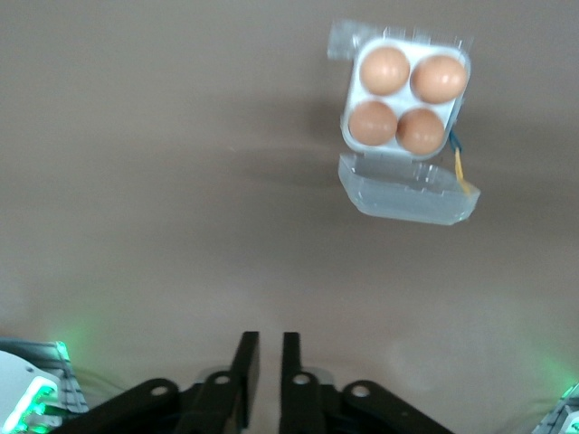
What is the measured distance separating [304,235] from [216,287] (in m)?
0.143

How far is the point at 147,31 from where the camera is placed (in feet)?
1.047

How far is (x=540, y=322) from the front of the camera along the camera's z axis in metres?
0.506

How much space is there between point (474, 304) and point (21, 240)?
607mm

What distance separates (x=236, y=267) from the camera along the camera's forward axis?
45.9 cm

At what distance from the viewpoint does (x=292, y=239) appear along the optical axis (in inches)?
17.25

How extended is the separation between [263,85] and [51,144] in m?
0.239

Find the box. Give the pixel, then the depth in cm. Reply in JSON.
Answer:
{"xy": [352, 125], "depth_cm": 32.8}

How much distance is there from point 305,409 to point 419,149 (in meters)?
0.292

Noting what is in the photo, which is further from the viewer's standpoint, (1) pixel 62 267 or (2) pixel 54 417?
(2) pixel 54 417

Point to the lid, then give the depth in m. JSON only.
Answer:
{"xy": [407, 193], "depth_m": 0.270}

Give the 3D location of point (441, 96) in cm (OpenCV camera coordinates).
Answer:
(13.1, -10.9, 30.6)

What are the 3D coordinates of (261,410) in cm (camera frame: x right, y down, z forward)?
(-5.5, 33.9, 62.5)

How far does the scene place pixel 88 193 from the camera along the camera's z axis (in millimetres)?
403

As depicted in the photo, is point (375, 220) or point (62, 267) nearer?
point (375, 220)

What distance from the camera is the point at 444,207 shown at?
27.1cm

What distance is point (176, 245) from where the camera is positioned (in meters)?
0.441

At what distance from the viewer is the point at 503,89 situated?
34.5 cm

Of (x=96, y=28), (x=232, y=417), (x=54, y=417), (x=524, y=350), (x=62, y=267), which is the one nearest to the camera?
(x=232, y=417)
